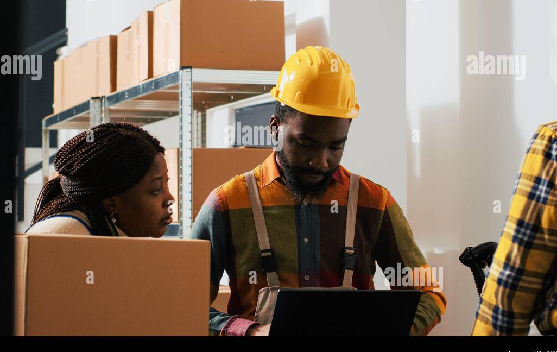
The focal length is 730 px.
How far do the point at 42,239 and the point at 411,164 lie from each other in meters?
4.00

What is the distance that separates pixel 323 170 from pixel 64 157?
0.70m

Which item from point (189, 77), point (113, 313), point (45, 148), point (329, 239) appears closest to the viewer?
point (113, 313)

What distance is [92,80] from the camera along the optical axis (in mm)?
4438

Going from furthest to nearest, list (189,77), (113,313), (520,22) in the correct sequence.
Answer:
(520,22) > (189,77) > (113,313)

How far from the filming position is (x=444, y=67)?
451 cm

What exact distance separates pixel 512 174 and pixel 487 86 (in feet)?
1.79

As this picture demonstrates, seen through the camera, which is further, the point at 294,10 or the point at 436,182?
the point at 436,182

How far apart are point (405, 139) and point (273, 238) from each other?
186 cm

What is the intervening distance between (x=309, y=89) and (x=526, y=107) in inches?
92.2

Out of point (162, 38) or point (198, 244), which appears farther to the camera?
point (162, 38)

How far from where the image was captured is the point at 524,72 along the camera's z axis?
401cm

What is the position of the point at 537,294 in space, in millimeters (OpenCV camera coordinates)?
(424, 193, 1215)

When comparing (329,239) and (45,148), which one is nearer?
(329,239)

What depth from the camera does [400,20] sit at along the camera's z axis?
3.73 m

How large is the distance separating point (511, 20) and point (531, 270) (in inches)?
126

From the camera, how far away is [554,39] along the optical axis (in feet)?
12.5

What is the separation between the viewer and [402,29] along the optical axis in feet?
12.3

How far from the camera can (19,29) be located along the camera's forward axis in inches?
25.9

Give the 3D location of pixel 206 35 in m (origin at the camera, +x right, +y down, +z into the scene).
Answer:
(-0.34, -0.66, 3.39)

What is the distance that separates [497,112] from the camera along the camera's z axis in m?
4.20

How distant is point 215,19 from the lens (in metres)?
3.40

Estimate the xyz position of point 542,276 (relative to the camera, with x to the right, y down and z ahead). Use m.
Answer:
(0.43, 0.16, 1.21)
